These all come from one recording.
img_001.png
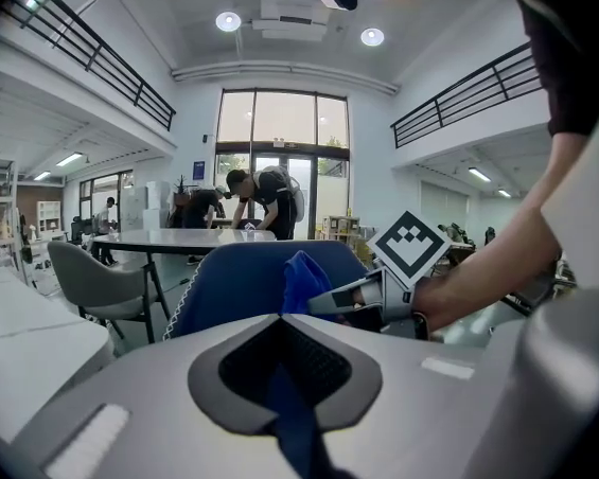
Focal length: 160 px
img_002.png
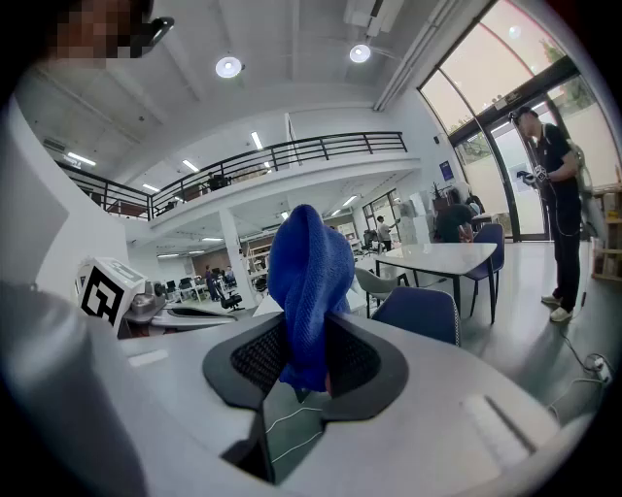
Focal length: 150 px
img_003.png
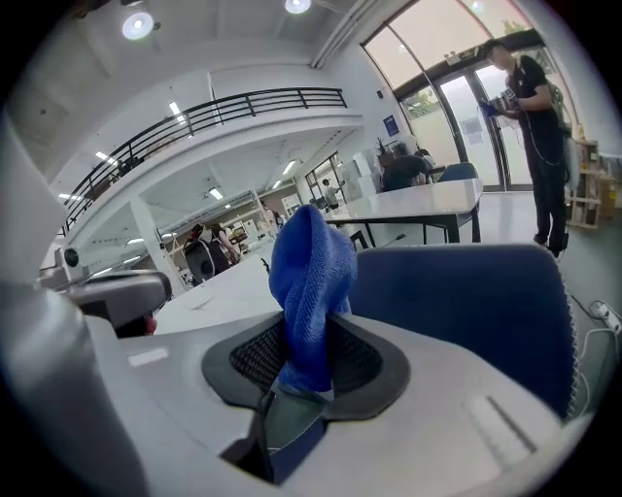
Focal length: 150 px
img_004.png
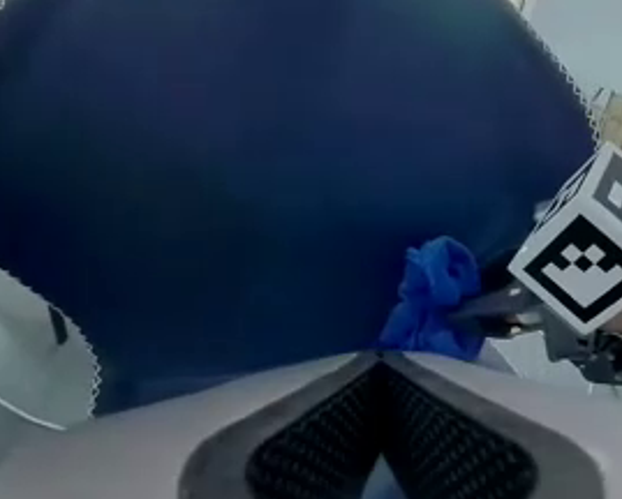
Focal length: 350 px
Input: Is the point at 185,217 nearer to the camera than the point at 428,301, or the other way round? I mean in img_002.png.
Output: point at 428,301
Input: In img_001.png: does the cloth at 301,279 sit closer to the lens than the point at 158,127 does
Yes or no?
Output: yes
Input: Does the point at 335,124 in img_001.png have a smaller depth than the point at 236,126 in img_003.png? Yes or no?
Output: no
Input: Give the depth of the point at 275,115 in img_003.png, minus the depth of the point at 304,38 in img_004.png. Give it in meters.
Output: 2.09
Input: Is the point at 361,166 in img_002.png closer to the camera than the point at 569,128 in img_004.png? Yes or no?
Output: no
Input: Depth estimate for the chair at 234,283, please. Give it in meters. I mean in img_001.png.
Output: 0.21
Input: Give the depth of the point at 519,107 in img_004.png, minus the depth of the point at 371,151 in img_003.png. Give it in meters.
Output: -3.09
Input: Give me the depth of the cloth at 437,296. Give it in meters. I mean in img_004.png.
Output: 0.27
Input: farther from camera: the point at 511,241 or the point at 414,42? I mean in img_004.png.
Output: point at 511,241
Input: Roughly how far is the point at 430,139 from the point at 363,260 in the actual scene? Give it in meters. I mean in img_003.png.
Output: 4.04
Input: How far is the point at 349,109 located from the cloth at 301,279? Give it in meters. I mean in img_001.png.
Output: 5.39
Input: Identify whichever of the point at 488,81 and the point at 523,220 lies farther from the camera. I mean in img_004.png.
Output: point at 523,220
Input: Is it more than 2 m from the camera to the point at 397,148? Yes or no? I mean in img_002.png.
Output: yes
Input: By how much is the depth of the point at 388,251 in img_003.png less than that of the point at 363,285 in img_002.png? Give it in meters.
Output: 1.18
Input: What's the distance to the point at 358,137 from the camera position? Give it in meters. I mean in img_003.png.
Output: 3.57
